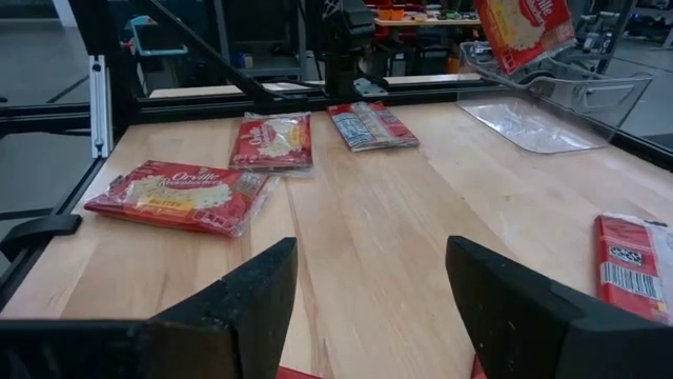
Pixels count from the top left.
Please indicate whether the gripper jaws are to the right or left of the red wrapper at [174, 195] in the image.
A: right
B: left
A
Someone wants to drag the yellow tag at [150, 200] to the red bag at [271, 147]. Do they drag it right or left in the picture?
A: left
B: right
B
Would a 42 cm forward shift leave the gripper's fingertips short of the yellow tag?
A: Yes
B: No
B
